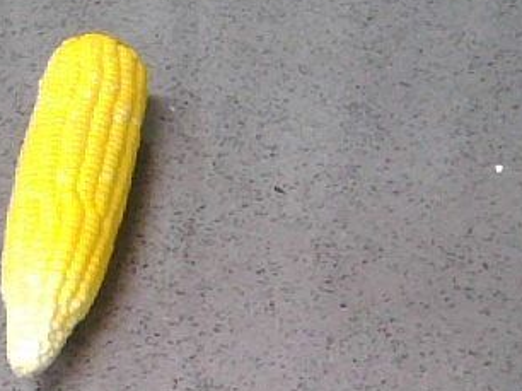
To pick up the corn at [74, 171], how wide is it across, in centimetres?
5 cm.
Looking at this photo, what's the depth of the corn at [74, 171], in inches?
14 in.
